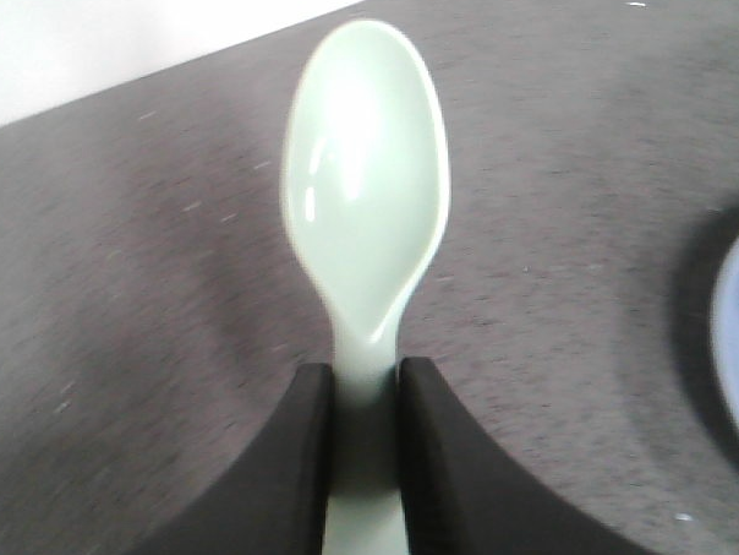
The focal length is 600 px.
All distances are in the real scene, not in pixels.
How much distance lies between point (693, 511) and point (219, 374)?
25.2 centimetres

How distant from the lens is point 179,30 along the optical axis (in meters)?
0.421

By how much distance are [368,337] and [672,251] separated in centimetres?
30.7

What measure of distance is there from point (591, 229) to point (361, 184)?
0.278 meters

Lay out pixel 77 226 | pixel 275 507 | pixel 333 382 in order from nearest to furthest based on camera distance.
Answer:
pixel 275 507
pixel 333 382
pixel 77 226

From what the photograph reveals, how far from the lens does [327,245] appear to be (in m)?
0.129

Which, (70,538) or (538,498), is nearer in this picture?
(538,498)

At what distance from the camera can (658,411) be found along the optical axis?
327 mm

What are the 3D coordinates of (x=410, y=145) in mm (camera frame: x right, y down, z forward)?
(9, -30, 135)

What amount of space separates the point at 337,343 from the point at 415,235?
3.0cm

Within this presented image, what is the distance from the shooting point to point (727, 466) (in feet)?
1.036

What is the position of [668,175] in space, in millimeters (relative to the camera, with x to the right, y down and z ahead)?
(190, -65, 388)

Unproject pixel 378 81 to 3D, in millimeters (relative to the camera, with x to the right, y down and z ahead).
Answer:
(2, -45, 136)

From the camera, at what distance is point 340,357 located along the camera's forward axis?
11.8 cm

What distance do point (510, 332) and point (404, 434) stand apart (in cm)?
25.1

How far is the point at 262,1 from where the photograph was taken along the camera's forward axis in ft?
1.409

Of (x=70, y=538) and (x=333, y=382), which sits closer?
(x=333, y=382)

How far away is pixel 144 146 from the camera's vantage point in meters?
0.400

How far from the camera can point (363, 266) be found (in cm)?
12.7

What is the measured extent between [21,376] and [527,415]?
279 mm

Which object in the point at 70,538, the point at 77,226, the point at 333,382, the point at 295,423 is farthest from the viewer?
the point at 77,226

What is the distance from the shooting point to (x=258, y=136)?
1.324 feet
